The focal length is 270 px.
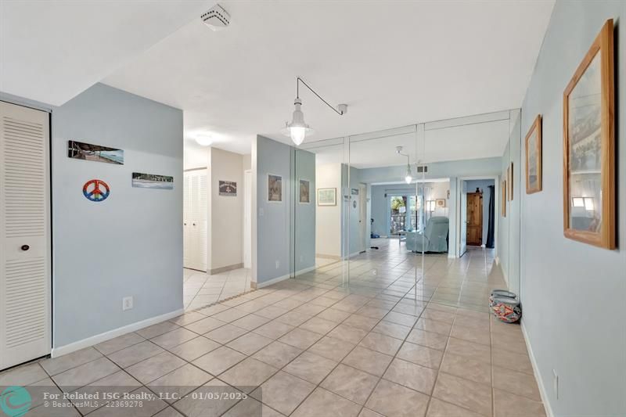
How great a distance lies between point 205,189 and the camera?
5.58 metres

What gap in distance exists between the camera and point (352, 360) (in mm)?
2338

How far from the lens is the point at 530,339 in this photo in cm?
237

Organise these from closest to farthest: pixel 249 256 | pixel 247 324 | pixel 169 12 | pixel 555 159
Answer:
1. pixel 169 12
2. pixel 555 159
3. pixel 247 324
4. pixel 249 256

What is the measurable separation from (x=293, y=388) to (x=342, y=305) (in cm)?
181

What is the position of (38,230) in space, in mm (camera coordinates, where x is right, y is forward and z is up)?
(-2378, 2350, -190)

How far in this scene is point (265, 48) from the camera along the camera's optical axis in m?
2.11

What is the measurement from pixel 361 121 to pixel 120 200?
3.16 meters

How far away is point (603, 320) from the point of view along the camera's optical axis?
0.96 metres

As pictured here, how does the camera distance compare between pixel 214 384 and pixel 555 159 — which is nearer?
pixel 555 159

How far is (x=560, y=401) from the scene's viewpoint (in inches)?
57.5

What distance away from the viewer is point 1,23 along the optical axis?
4.15 feet

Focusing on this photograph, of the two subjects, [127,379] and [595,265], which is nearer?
[595,265]

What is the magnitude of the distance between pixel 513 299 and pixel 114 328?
4492 millimetres

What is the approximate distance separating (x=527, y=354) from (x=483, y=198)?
8692 millimetres

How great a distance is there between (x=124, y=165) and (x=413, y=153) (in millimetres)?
4670

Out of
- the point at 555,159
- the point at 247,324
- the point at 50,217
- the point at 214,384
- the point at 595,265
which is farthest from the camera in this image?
the point at 247,324

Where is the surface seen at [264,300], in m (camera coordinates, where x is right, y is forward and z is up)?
(-0.70, 3.89, -1.33)

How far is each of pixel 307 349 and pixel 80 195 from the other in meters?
2.59

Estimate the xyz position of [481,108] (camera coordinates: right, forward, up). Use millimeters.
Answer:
(2110, 3391, 1253)

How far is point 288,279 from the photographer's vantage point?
5.09m

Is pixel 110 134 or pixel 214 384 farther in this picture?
pixel 110 134

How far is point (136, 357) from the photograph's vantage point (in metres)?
2.39
